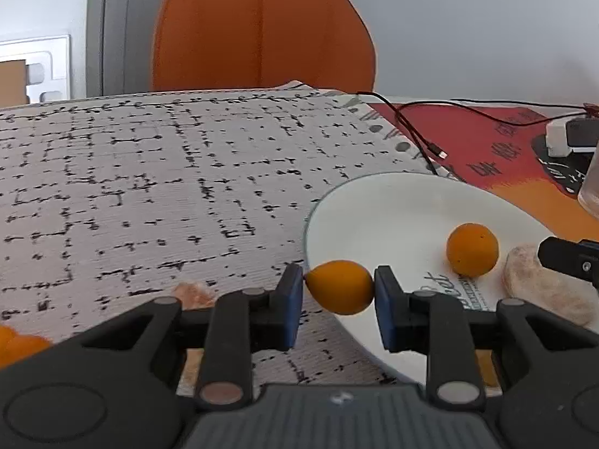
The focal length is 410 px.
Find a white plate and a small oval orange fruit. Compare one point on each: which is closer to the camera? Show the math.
White plate: pixel (388, 208), depth ~ 29.8 cm
Small oval orange fruit: pixel (338, 286), depth ~ 13.9 cm
Depths: 13.9 < 29.8
Closer: small oval orange fruit
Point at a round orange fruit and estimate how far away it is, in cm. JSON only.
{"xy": [472, 249], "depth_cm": 26.3}
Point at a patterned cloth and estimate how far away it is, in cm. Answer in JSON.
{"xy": [100, 170], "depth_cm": 28.8}
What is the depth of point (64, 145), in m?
0.304
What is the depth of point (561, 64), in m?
0.749
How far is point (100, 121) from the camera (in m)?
0.360
